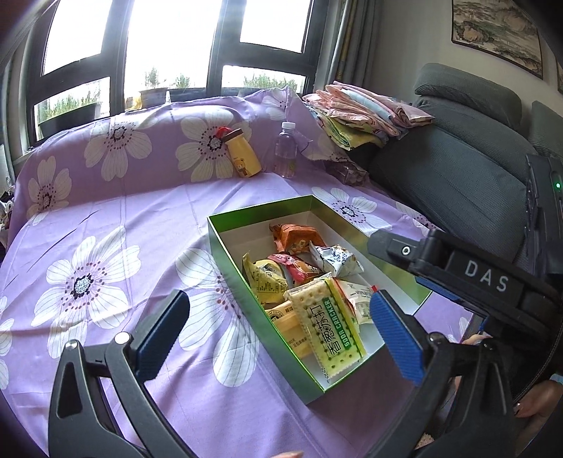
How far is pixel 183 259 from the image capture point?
1.013 feet

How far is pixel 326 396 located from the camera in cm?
17.9

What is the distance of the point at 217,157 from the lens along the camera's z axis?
0.584 m

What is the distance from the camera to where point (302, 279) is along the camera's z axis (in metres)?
0.270

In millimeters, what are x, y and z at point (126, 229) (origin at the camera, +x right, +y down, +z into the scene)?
(-308, -1, 345)

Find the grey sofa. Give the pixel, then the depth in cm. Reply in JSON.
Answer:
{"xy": [457, 159], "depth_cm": 53.6}

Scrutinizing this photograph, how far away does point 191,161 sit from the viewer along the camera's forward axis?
552 mm

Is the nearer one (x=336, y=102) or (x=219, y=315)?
(x=219, y=315)

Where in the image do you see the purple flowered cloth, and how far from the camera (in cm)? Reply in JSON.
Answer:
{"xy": [106, 229], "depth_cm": 33.7}

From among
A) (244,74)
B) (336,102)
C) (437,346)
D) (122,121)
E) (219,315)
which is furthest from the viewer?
(244,74)

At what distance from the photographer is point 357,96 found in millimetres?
665

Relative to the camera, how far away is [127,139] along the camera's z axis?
444 mm

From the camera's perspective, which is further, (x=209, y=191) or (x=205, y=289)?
(x=209, y=191)

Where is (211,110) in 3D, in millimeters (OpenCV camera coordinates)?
(-219, -370, 569)

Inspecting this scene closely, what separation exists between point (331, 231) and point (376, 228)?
0.181 metres

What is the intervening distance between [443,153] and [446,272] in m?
0.770

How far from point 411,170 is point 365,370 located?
696 mm

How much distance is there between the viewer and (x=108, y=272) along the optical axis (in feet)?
0.867

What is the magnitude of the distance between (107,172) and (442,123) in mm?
1182
